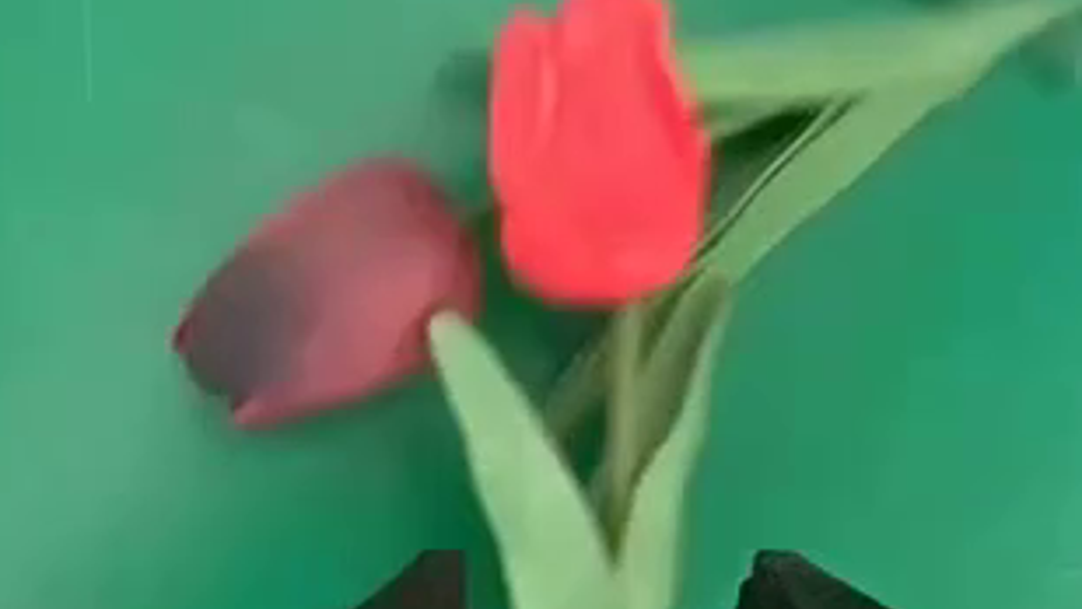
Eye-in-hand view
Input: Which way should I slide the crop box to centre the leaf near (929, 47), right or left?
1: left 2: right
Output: 2
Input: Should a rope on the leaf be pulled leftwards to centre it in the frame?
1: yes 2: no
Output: 1
